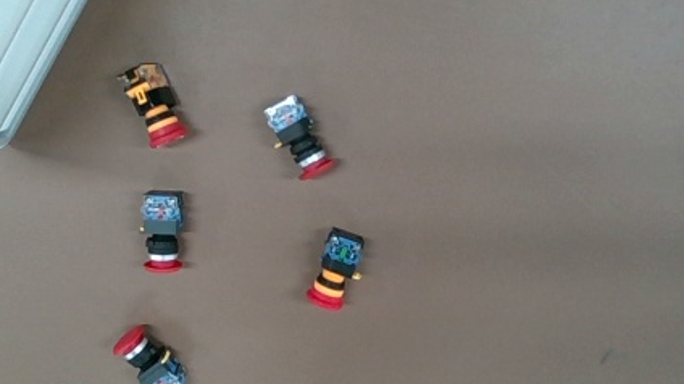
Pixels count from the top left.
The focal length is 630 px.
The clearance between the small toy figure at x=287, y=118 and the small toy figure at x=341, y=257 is 5.6 centimetres.
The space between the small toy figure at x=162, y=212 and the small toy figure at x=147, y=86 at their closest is 4.3 centimetres.
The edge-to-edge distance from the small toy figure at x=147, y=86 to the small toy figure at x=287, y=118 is 7.9 centimetres.
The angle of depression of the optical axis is 78 degrees.
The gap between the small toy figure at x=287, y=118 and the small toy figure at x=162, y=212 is 10.3 centimetres.
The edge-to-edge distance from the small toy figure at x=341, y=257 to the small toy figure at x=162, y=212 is 12.8 centimetres.
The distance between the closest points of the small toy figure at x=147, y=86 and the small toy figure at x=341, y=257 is 16.7 centimetres.
